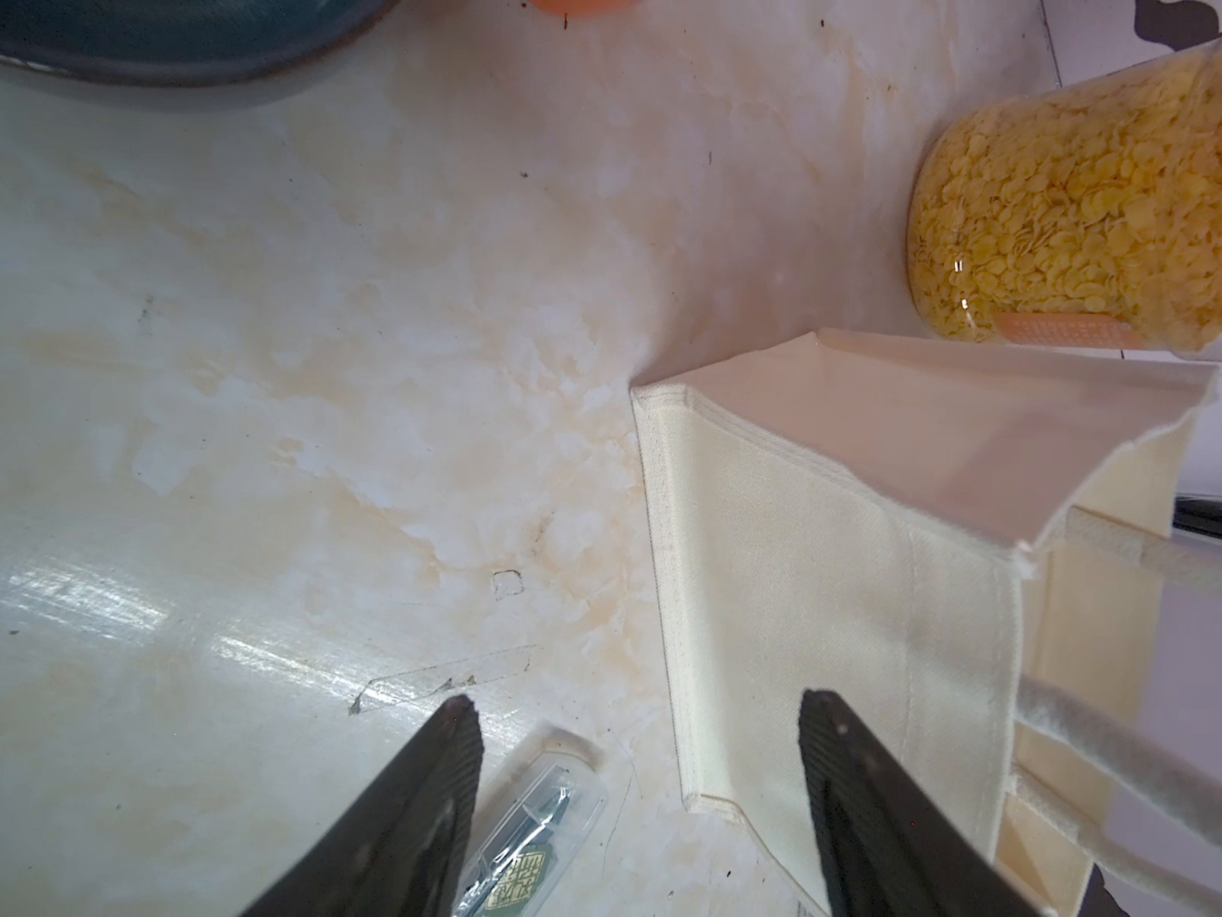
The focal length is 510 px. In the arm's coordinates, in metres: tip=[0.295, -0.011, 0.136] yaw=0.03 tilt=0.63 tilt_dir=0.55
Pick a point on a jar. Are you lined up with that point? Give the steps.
Jar: pixel (1140, 208)
Going straight down, the gripper lands at: (461, 533)
Gap right in the image ≈ 0.270 m
Gap up in the image ≈ 0.121 m
Image right, in the arm's axes = (cos(yaw), sin(yaw)) = (cos(0.03), sin(0.03)) = (1.000, 0.030)
Image up, in the arm's axes = (-sin(yaw), cos(yaw)) = (-0.030, 1.000)
Move = gap right × image right + gap up × image up = 0.270 × (1.000, 0.030) + 0.121 × (-0.030, 1.000) = (0.266, 0.129) m
New position = tip + move = (0.295, -0.011) + (0.266, 0.129) = (0.561, 0.118) m
Length of the move = √(0.266² + 0.129²) = 0.296 m
Lined up (within 0.02 m)? 0.296 ≥ 0.02, so no
